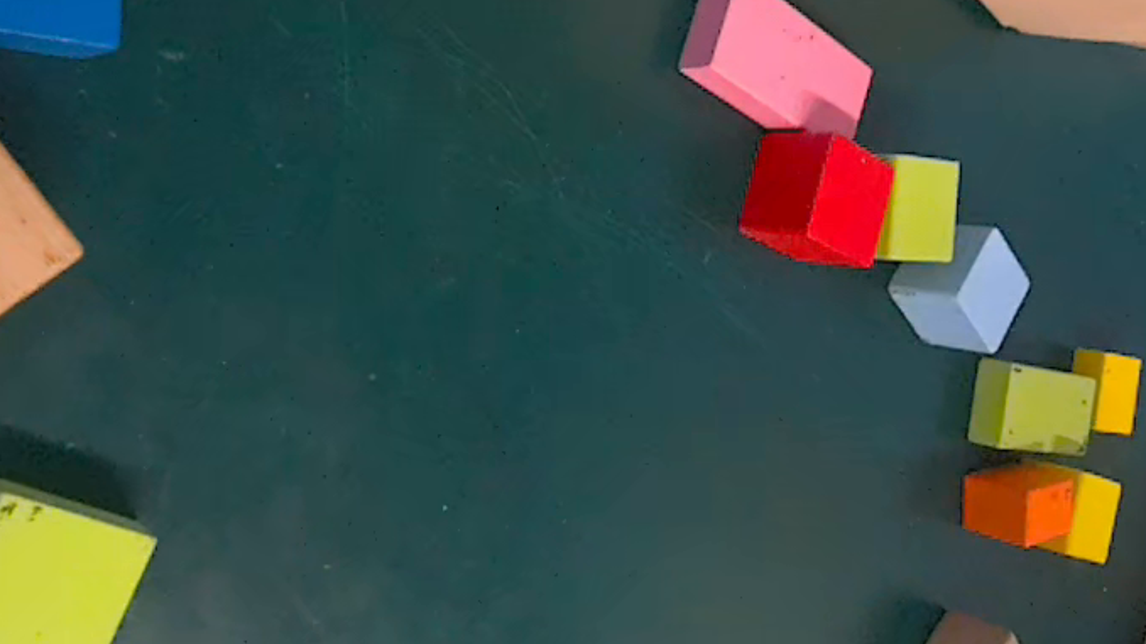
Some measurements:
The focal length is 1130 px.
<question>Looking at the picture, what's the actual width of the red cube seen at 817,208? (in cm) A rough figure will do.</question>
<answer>4 centimeters.</answer>
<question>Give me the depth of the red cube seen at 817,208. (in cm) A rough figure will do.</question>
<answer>32 centimeters.</answer>
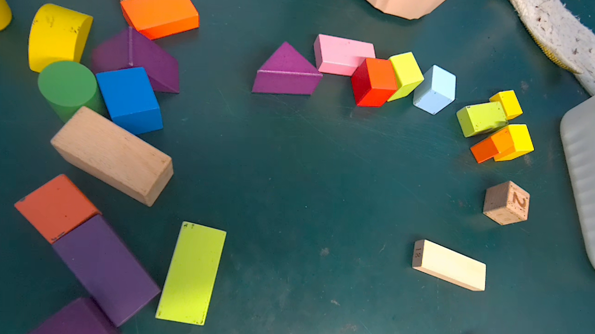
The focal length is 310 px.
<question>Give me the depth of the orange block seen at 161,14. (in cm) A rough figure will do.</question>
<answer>24 centimeters.</answer>
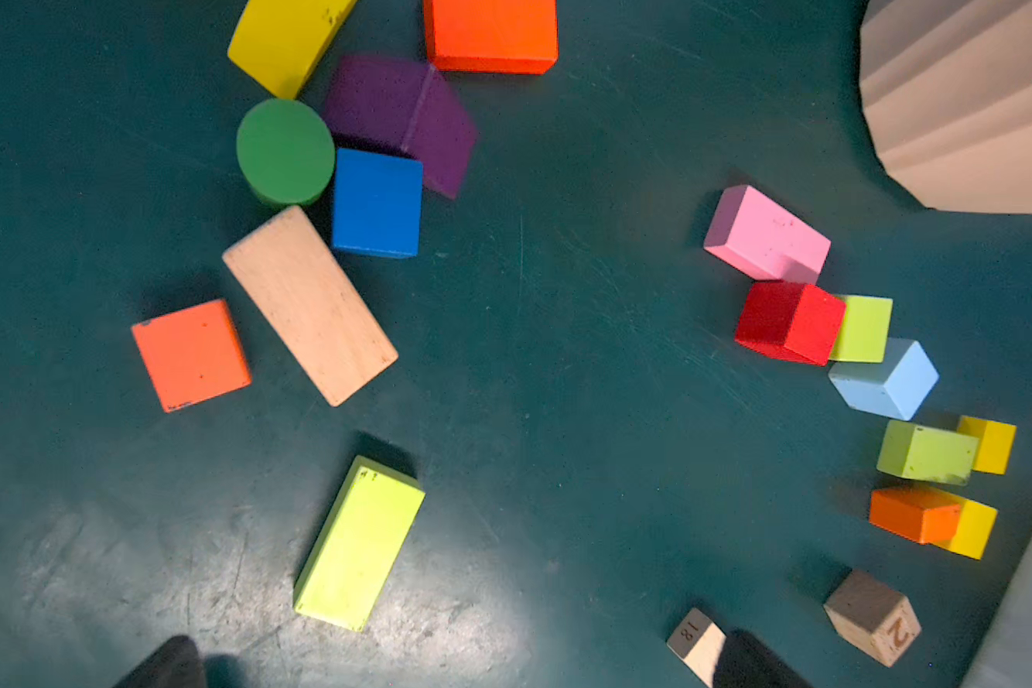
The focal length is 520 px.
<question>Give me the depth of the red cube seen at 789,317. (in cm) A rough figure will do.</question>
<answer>24 centimeters.</answer>
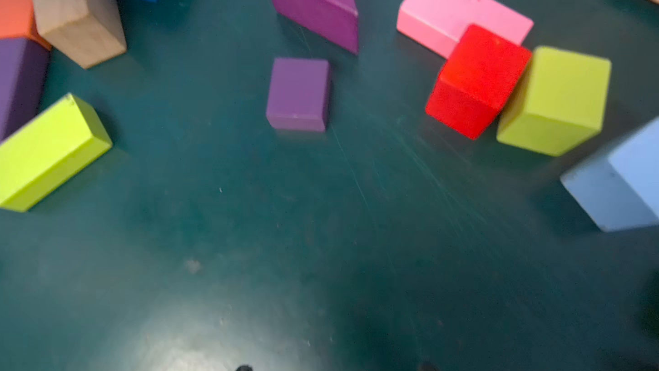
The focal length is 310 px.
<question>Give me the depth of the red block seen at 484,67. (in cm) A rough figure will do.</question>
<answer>13 centimeters.</answer>
